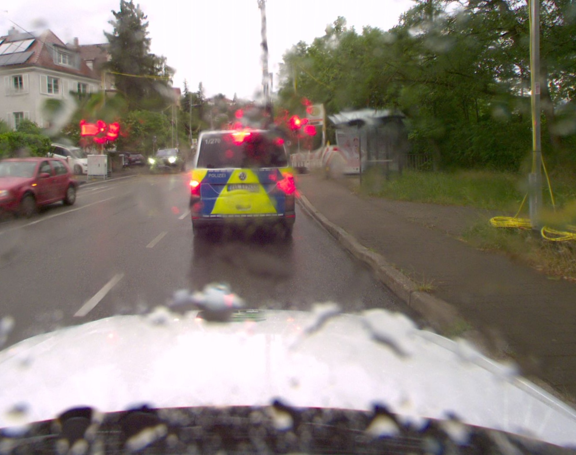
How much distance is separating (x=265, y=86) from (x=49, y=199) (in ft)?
162

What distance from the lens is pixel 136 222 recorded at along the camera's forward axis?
9.09 m

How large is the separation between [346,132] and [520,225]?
45.3ft

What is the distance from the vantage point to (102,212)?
10.4 meters

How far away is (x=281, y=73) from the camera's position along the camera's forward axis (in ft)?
175

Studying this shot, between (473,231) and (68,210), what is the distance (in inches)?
363

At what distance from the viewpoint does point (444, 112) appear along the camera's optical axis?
19833mm

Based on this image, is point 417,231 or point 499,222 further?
point 417,231

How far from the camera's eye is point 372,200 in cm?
1199

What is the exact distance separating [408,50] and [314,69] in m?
16.5

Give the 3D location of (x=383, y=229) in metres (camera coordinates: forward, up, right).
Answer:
(7.65, 0.00, 1.57)

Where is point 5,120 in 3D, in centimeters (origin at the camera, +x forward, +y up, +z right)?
(3105, 850, -2353)

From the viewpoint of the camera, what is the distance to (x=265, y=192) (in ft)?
23.4

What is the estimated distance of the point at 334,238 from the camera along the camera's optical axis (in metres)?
7.78

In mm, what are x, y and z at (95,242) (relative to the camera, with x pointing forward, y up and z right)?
(7025, -272, -3349)

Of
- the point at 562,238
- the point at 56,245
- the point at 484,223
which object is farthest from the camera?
the point at 56,245

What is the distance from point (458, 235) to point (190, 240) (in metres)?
4.21

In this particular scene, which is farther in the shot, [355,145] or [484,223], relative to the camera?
[355,145]

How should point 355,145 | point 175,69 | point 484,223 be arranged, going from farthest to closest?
point 175,69, point 355,145, point 484,223

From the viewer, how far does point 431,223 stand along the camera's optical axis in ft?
27.9

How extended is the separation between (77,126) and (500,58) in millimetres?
26614

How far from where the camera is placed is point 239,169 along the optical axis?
699cm

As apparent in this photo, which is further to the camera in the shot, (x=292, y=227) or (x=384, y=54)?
(x=384, y=54)
